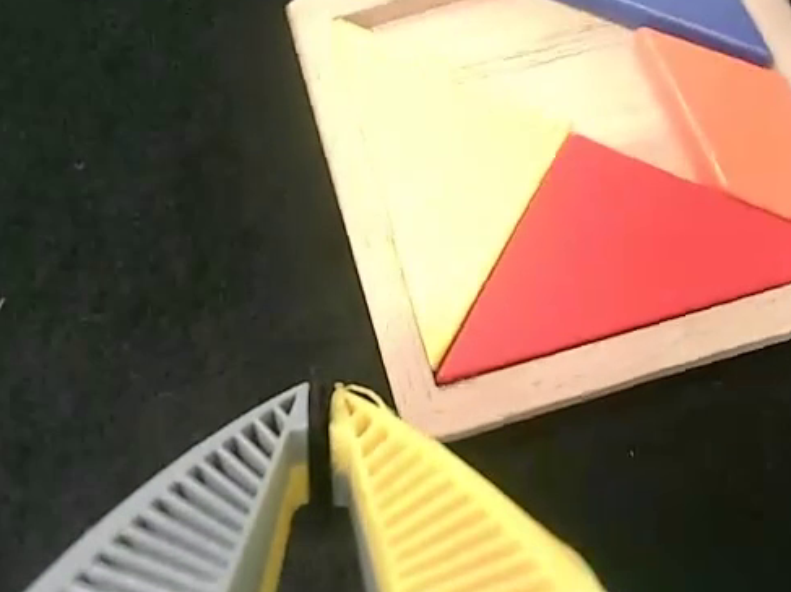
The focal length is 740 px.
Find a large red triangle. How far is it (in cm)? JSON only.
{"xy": [621, 245], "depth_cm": 17.3}
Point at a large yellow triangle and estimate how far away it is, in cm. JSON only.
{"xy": [462, 156], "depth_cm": 18.5}
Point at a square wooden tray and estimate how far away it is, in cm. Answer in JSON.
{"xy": [462, 4], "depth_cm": 20.1}
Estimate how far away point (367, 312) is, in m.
0.175
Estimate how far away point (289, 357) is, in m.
0.174
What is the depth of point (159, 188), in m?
0.192
